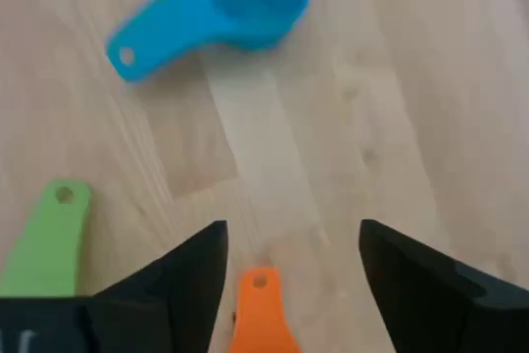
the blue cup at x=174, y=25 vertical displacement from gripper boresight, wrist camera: Up 7.4 cm.
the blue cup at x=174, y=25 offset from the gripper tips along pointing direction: 10.1 cm.
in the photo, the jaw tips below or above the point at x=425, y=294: Above.
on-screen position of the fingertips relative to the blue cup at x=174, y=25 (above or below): Below.
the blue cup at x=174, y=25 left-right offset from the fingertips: Left 6.0 cm.
